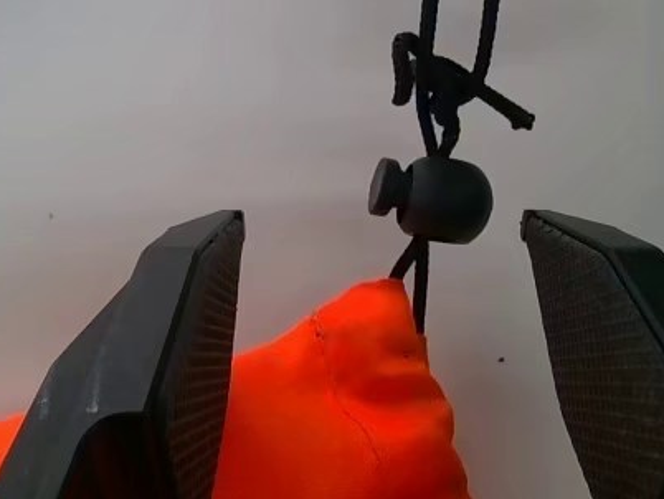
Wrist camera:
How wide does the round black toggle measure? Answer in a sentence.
The real width of the round black toggle is roughly 1.2 centimeters.

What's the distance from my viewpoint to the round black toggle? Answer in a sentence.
The depth of the round black toggle is 9.6 centimeters.

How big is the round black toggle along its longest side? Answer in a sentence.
Lengthwise, the round black toggle comes in at around 1.9 centimeters.

